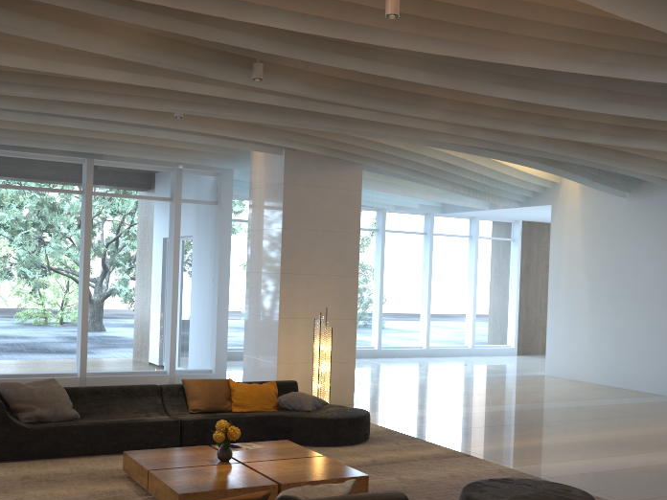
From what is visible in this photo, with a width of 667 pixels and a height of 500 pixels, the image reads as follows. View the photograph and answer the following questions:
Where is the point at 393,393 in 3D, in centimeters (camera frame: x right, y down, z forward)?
(97, 233, 1371)

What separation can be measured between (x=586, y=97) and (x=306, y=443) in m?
4.54

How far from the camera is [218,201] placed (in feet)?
46.4

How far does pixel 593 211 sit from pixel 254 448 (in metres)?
10.5

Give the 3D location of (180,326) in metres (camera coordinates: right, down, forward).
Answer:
(-2.48, 1.24, 13.89)

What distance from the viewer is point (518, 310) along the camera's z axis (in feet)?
71.6

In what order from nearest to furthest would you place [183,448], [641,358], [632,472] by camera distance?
1. [183,448]
2. [632,472]
3. [641,358]

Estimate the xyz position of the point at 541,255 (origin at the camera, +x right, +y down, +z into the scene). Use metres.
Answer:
(5.49, 0.14, 22.20)

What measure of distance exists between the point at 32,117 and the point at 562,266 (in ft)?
35.5

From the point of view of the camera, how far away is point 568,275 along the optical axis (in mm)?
16770

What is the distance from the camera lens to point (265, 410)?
31.1 feet

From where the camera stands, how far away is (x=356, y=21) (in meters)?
5.86

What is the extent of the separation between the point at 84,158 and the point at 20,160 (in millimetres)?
901

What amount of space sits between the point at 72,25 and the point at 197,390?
4432 mm

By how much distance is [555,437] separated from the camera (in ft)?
33.3

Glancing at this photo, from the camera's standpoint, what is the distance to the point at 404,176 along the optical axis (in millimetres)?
14071

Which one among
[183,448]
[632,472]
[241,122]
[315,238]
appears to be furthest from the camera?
[315,238]

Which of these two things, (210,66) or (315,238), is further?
(315,238)

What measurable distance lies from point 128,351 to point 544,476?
761 cm

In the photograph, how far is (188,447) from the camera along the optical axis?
25.6 feet

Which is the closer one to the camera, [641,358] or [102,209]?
[102,209]

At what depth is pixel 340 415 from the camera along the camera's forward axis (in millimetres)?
9284

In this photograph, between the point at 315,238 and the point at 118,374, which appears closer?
the point at 315,238
